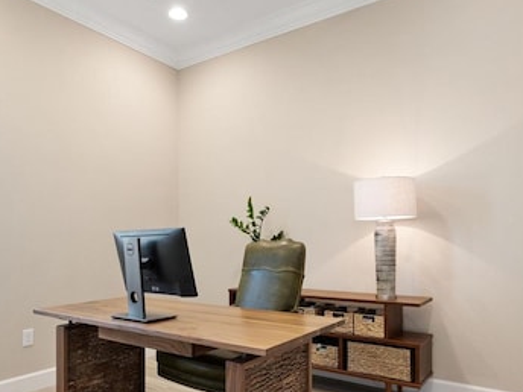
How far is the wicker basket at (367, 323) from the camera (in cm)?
288.1
